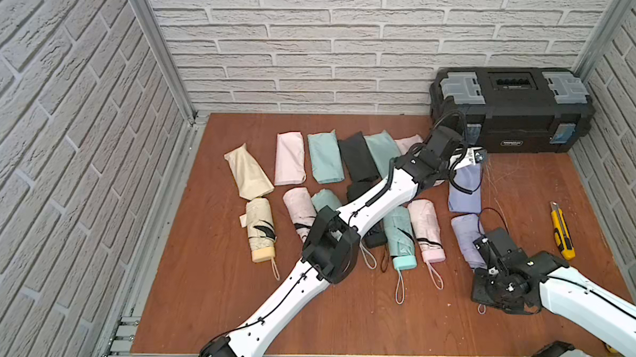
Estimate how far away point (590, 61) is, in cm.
107.0
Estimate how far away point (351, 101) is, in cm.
123.3
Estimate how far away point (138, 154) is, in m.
0.980
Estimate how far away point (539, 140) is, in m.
1.071
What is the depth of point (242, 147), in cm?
107.8
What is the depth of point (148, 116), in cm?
102.8
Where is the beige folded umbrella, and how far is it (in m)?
(257, 220), 0.947 m
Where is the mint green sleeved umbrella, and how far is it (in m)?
(324, 154), 1.117 m
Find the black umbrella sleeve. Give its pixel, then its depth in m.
(358, 162), 1.098 m
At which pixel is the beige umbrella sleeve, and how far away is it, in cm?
(251, 180), 104.0 cm
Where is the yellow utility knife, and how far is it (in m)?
(561, 233), 0.955 m
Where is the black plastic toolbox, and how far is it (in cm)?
(532, 109), 102.0 cm
